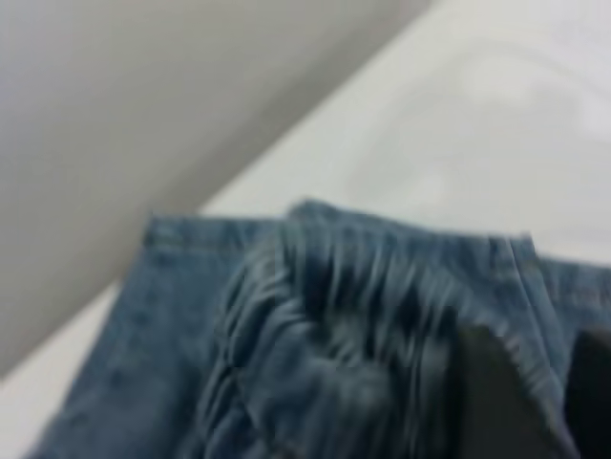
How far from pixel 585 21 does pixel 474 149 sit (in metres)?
0.152

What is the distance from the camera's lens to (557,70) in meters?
0.371

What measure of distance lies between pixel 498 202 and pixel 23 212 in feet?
0.865

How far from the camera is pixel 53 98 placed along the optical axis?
31.8cm

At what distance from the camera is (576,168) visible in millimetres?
318

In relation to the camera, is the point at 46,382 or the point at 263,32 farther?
the point at 263,32

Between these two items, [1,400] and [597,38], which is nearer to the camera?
[1,400]

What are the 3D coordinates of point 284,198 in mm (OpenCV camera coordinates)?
(-15, -21, 319)

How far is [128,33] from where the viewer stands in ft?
1.093

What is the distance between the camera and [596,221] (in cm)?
29.5

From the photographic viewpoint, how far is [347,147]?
343 millimetres

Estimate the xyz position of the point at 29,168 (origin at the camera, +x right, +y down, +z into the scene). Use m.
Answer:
(-0.156, -0.038, 0.326)

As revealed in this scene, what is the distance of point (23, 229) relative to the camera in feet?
1.121

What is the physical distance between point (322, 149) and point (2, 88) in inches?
6.66

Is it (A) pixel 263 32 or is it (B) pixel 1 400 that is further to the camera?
(A) pixel 263 32

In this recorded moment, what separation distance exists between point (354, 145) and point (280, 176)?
0.048m

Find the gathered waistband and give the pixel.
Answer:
[354,316]

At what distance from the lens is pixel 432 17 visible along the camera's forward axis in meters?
0.417
